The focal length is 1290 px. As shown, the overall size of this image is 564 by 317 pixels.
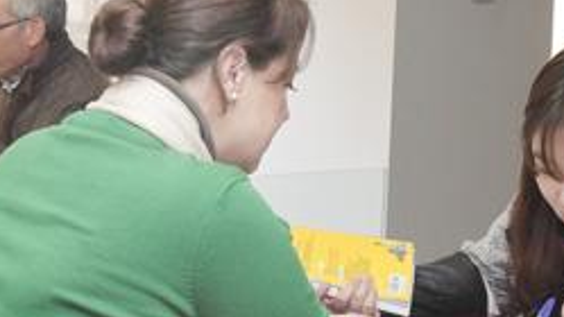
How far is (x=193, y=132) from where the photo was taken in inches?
54.8

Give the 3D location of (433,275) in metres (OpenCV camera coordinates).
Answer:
(0.24, 0.19, 2.08)

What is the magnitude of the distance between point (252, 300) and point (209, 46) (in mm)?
329

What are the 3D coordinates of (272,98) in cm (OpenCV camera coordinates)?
(-1, -7, 149)

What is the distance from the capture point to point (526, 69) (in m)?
6.15

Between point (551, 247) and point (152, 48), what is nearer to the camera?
point (152, 48)

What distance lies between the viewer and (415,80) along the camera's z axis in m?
5.75

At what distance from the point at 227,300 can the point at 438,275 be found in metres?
0.91

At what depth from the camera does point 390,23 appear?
5.65 m

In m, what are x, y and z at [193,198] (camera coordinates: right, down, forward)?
(-0.08, 0.04, 1.24)

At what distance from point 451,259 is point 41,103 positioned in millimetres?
1480

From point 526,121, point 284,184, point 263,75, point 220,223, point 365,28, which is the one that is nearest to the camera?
point 220,223

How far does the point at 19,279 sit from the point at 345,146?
4.72 metres

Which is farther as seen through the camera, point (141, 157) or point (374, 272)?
point (374, 272)

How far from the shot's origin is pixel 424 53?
18.9ft

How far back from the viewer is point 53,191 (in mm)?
1315

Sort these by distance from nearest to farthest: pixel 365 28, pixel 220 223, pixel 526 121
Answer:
pixel 220 223
pixel 526 121
pixel 365 28

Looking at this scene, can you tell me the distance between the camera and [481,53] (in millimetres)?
5956

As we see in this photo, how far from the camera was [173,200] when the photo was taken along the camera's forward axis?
4.07 ft

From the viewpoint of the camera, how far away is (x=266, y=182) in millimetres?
3815

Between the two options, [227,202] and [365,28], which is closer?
[227,202]

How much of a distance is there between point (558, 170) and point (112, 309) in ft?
2.76

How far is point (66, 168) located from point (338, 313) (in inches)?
27.4
